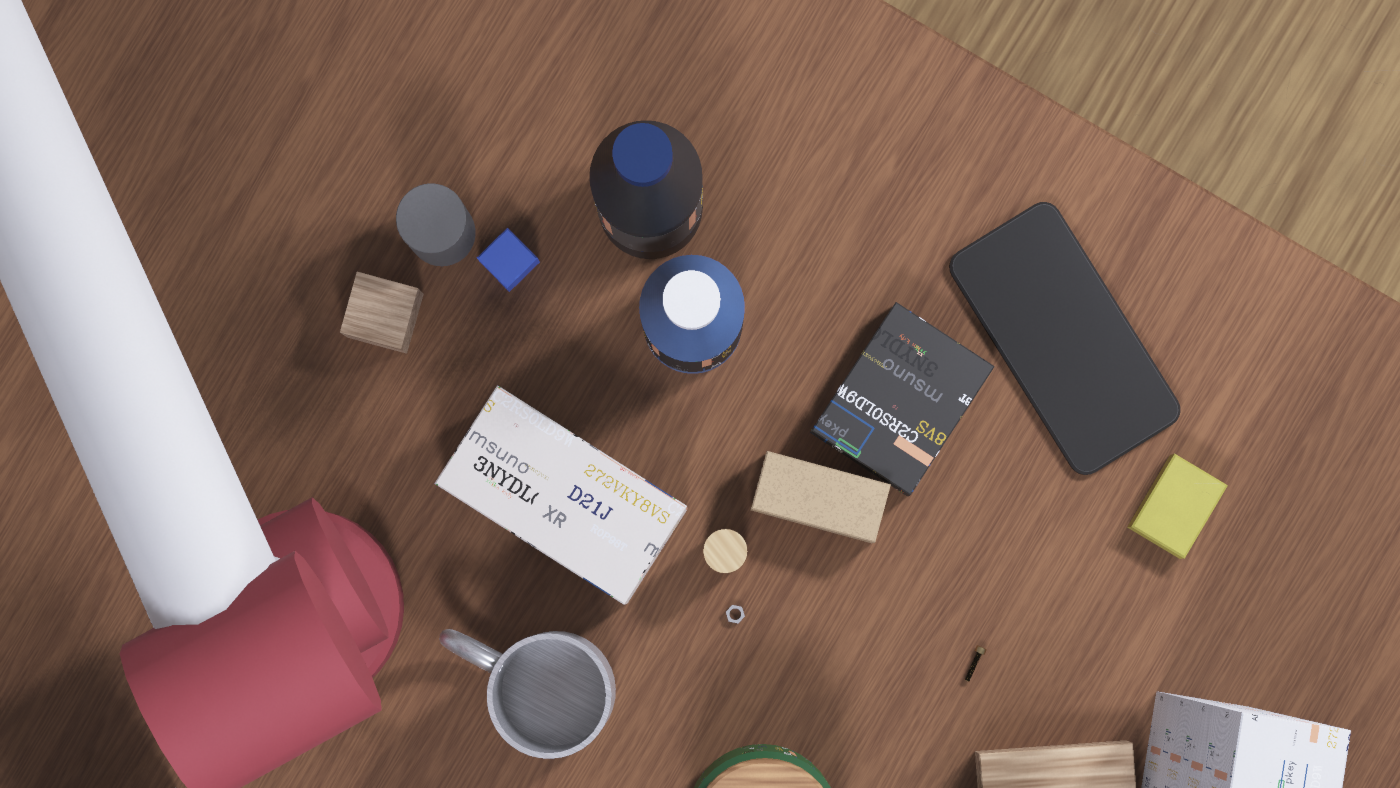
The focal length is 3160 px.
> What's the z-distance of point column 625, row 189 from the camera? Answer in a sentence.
The camera sees point column 625, row 189 at a depth of 163 cm.
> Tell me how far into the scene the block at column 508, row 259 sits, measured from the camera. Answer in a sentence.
The depth at the block at column 508, row 259 is 179 cm.
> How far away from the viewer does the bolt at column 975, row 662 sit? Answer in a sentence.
The distance from the camera to the bolt at column 975, row 662 is 179 cm.
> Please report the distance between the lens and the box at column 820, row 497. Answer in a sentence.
The box at column 820, row 497 sits 177 cm from the camera.
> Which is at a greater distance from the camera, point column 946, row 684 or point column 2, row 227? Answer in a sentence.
Of point column 946, row 684 and point column 2, row 227, the one farther from the camera is point column 946, row 684.
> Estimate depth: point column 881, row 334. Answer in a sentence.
The distance between the camera and point column 881, row 334 comes out to 178 cm.
